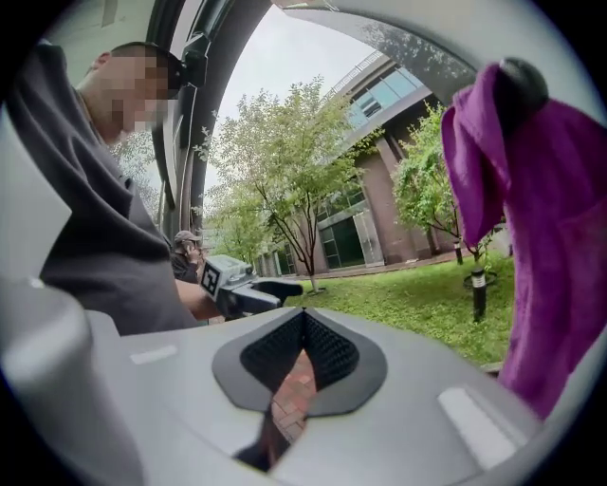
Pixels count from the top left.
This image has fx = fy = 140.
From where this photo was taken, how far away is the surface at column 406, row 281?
about 2.810 meters
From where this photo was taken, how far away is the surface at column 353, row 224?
about 6.629 meters
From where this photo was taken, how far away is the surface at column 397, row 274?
about 3.544 meters
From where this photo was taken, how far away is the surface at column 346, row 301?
about 2.794 meters
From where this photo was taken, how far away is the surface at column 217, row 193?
about 3.837 meters
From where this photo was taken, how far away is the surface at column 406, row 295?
about 2.124 meters
